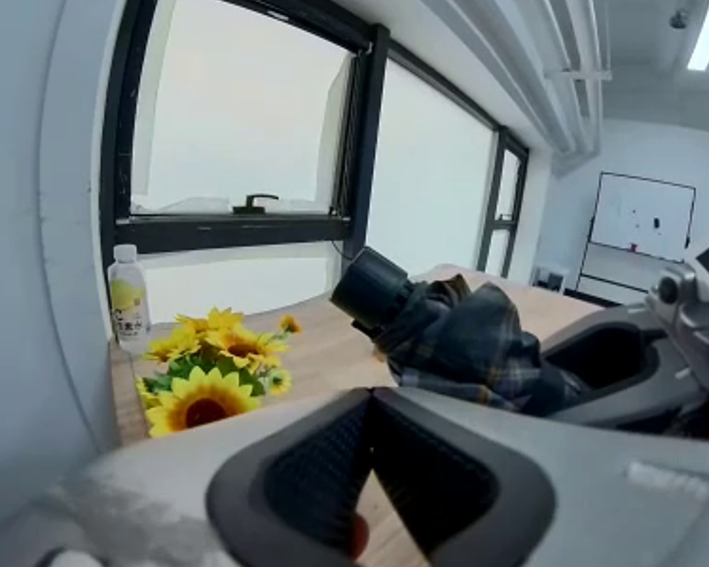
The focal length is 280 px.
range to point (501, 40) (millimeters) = 1082
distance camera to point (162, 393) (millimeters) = 203
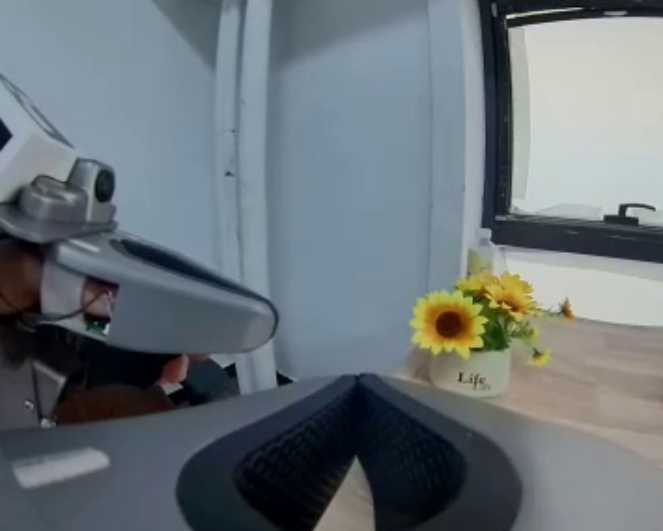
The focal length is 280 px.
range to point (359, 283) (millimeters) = 939
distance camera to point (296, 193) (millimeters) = 1036
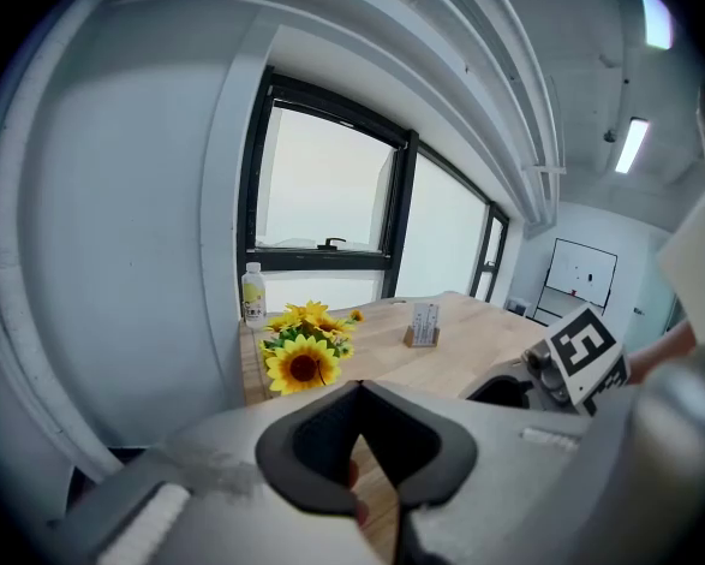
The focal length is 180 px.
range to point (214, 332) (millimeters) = 476
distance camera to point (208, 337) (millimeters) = 475
